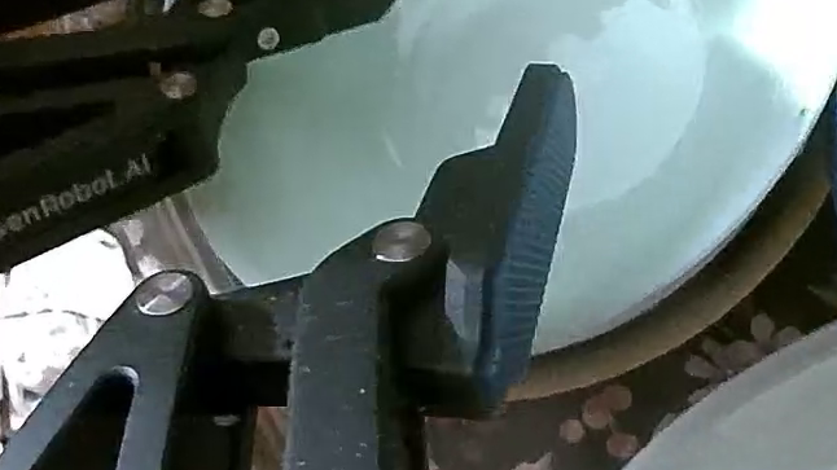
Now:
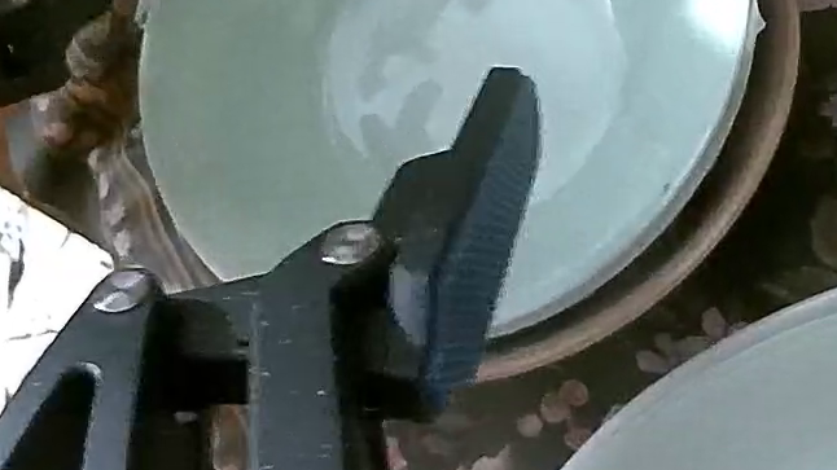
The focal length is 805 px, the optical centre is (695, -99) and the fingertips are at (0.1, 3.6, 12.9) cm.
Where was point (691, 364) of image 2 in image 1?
[744, 374]
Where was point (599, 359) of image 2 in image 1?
[656, 369]
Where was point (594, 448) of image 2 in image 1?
[644, 462]
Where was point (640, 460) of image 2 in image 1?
out of view
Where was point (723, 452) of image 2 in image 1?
[775, 464]
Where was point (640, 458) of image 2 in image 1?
out of view
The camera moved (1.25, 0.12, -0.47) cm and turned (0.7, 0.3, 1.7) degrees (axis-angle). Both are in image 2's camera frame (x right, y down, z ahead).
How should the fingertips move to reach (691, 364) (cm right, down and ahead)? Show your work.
In image 1: (744, 374)
Lens distortion: too large to triangulate
Depth ≈ 13.3 cm
Right of the camera ≈ -0.1 cm
Down from the camera ≈ 8.7 cm
From the fingertips = (right, down, depth) - fingertips = (-0.1, 8.7, 13.3) - (0.1, 3.6, 12.9) = (-0.2, 5.1, 0.4) cm
Between the fingers? no
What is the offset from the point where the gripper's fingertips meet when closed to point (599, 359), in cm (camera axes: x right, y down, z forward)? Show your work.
In image 1: (656, 369)
Lens distortion: too large to triangulate
Depth ≈ 15.9 cm
Right of the camera ≈ -2.2 cm
Down from the camera ≈ 10.3 cm
From the fingertips = (right, down, depth) - fingertips = (-2.2, 10.3, 15.9) - (0.1, 3.6, 12.9) = (-2.3, 6.7, 3.0) cm
Between the fingers? no
